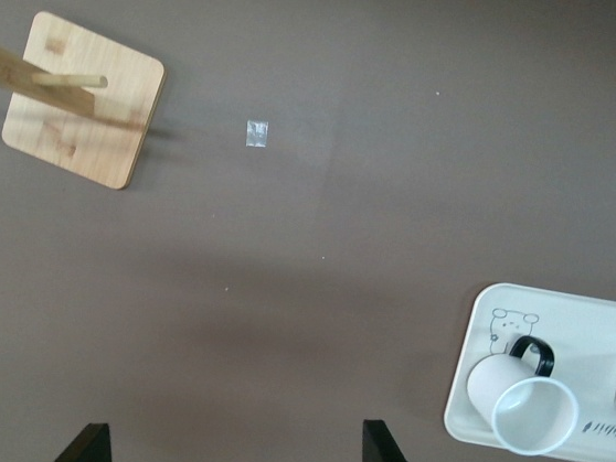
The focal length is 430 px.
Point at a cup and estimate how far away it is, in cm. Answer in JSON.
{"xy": [531, 410], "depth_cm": 53.8}
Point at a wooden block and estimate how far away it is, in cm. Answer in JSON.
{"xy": [99, 149], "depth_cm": 51.4}
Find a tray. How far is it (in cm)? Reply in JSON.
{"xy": [577, 324], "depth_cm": 53.8}
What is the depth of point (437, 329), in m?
0.547
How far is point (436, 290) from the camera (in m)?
0.538
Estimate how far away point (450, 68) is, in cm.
49.0
